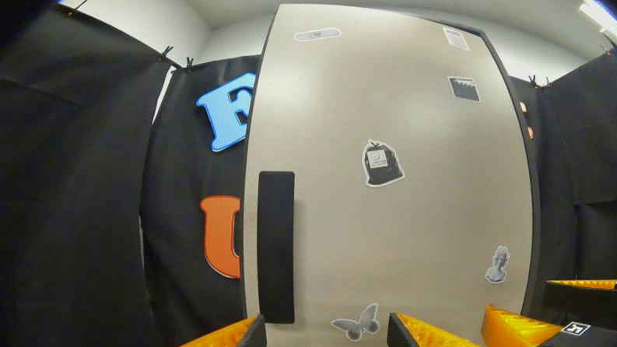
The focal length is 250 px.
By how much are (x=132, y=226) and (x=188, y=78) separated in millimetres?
680

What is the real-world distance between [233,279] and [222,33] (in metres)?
1.503

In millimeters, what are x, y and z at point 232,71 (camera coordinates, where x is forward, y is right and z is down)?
(890, -309, -471)

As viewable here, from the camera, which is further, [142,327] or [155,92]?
[155,92]

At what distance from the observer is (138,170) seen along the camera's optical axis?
0.720 meters

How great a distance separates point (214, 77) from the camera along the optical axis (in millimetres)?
885

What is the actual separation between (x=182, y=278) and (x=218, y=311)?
0.169 meters

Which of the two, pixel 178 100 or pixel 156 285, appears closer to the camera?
pixel 156 285

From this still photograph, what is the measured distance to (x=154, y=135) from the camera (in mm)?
799

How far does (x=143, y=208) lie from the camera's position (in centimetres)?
72.4

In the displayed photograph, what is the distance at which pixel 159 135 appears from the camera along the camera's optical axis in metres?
0.803

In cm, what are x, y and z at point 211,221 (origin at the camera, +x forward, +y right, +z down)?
(71.2, -30.2, 15.7)

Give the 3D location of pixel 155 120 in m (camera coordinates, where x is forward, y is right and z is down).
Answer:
(0.815, -0.591, -0.251)

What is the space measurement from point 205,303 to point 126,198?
1.528 ft

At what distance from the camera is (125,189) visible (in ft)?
2.178

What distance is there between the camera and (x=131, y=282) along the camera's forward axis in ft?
1.966

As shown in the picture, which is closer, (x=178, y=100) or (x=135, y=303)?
(x=135, y=303)

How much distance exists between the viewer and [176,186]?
0.757 meters

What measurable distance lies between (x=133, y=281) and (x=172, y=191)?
1.241ft

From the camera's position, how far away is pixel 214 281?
2.153 ft

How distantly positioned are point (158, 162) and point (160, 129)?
15.1cm
